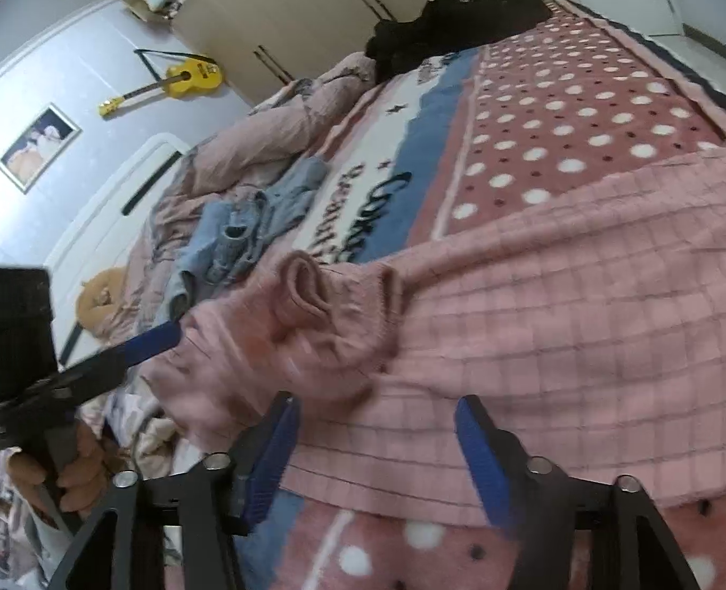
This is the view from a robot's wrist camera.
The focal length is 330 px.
**Question:** Could you estimate how far the dotted bed blanket at <568, 107> is from the camera (millimetres)?
**Answer:** Looks like 235 mm.

**Question:** is there a pink quilt here
Answer yes or no.
**Answer:** Yes.

**Question:** 70 mm: is the spot at <237, 333> farther than that from the camera? Answer yes or no.
**Answer:** Yes.

**Question:** Point to the pink checked pants.
**Answer:** <568, 315>

**Question:** is the spot at <390, 58> more distant from the lens than the yellow guitar
Answer yes or no.
**Answer:** No.

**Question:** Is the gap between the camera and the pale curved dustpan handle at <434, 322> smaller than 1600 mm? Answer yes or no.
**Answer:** I can't see the pale curved dustpan handle here.

